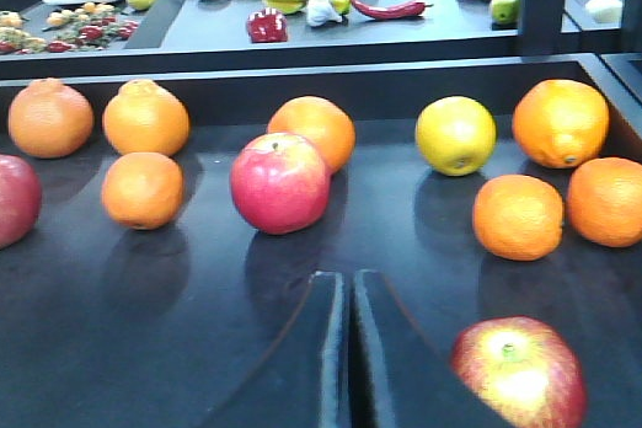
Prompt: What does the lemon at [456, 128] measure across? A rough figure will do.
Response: Approx. 83 mm.

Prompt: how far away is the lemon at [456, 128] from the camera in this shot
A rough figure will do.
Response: Approx. 623 mm.

